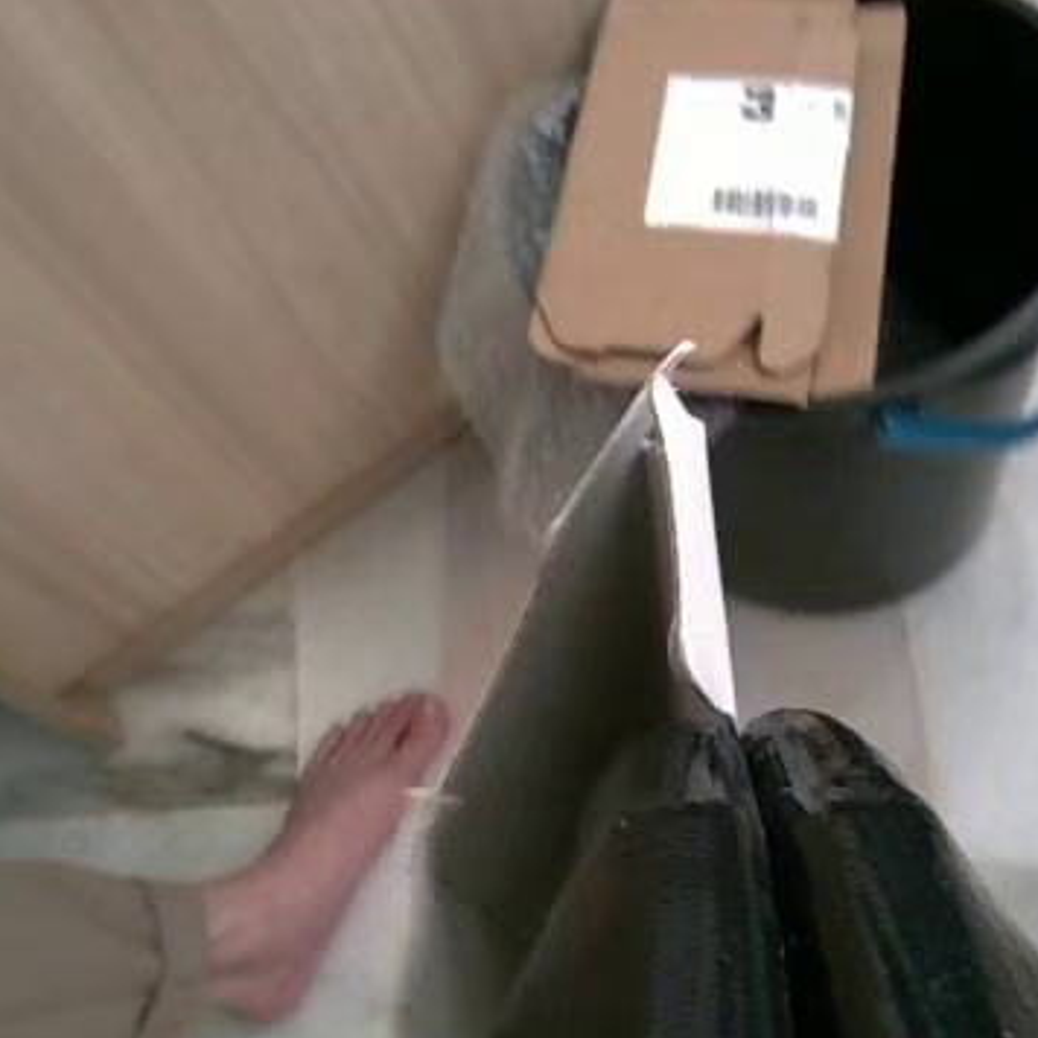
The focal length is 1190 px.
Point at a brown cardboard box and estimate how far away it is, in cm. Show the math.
Location: (724, 196)
Endpoints: (572, 157), (888, 195)
Apparent size = √((888 − 572)² + (195 − 157)²) = 318 px
Physical size ≈ 15.9 cm
Distance = focal length × physical size / apparent size = 1190 × 15.9 / 318 = 59.5 cm
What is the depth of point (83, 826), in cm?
89.1
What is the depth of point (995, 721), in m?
0.761
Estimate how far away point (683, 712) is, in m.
0.098
